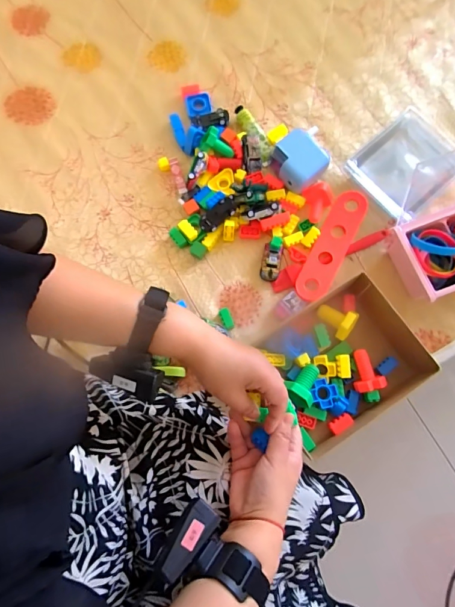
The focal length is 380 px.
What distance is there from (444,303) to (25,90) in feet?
2.645

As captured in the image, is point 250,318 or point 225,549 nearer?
point 225,549

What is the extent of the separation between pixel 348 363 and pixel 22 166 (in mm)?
618

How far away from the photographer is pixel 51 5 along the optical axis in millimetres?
740

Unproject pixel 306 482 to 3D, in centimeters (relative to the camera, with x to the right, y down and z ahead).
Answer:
(9.7, 21.9, 46.2)

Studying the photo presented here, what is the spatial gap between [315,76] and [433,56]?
0.730 feet

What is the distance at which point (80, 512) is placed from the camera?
330 mm

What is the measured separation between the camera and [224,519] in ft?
1.356

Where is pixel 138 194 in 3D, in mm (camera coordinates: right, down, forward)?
(-154, -187, 652)

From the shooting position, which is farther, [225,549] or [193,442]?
[193,442]

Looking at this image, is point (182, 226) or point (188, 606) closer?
point (188, 606)

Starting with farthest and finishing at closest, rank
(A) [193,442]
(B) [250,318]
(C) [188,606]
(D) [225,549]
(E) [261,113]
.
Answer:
(E) [261,113] > (B) [250,318] > (A) [193,442] > (D) [225,549] > (C) [188,606]

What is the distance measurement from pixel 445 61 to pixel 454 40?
0.155 feet

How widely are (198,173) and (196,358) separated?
0.357m

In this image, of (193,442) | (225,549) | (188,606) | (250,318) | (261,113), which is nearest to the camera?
(188,606)

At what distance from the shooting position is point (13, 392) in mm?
233

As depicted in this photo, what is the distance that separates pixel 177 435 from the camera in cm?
44.5

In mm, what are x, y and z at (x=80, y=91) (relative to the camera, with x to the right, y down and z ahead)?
(-269, -387, 692)

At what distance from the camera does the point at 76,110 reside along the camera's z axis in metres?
0.677

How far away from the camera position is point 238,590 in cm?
32.0

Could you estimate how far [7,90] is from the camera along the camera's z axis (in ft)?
2.243

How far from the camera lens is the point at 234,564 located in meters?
0.335

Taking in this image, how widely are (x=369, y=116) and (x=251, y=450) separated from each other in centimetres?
59.5
